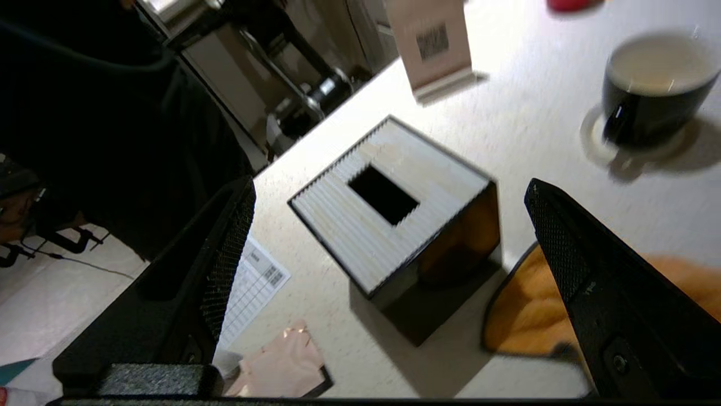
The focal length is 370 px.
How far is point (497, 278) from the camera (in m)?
0.387
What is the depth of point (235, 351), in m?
0.444
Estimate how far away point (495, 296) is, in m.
0.376
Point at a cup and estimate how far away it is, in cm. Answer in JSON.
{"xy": [653, 91], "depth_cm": 34.3}
